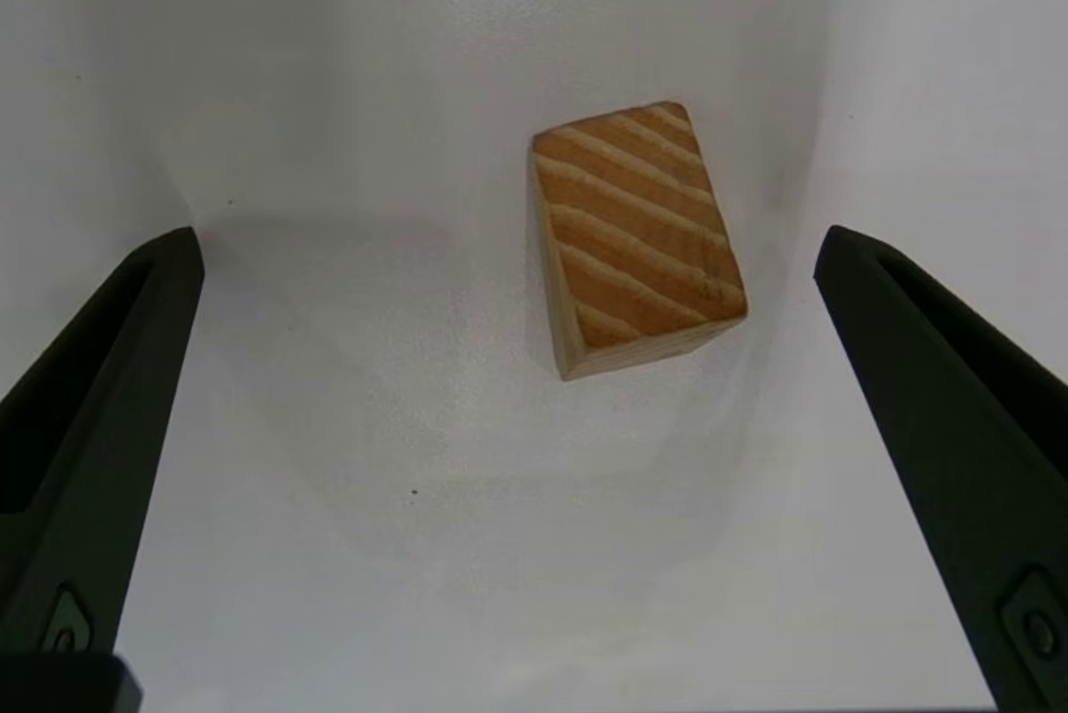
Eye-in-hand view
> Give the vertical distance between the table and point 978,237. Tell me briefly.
Its height is 0.0 cm.
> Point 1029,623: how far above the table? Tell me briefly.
It's 7.8 cm up.
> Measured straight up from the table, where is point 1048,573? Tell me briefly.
Its height is 7.8 cm.
